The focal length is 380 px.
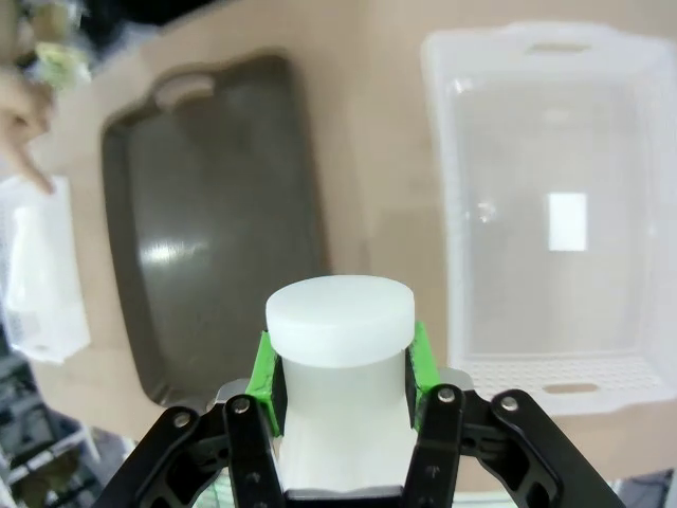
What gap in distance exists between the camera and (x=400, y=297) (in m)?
0.126

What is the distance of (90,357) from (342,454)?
0.586 m

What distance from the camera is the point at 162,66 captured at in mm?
396

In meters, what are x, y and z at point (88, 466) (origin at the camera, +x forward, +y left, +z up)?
(2.164, 1.899, -1.521)

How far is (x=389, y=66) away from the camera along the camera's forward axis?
12.74 inches

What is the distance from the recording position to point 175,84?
36.5cm

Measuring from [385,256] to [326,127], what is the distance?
136 mm

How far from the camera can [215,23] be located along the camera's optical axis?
36.6 centimetres

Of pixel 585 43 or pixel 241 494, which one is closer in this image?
pixel 241 494

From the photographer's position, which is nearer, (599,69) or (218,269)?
(599,69)

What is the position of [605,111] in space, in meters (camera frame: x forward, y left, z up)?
(0.270, -0.242, 0.139)

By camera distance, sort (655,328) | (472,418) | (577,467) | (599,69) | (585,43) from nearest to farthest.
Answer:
(577,467), (472,418), (585,43), (599,69), (655,328)

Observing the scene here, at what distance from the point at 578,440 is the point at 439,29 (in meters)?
0.441

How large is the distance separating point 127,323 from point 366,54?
424 mm

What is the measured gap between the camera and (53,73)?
4.137ft

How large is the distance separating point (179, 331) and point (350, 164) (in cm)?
29.3

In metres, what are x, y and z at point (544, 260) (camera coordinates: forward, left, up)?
(0.313, -0.185, 0.003)

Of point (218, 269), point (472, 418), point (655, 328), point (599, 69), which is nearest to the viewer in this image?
point (472, 418)

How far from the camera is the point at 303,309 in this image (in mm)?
124

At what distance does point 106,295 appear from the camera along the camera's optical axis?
1.596 feet

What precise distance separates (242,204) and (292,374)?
0.298m

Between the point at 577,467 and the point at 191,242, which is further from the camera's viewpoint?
the point at 191,242

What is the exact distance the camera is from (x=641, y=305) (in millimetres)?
288
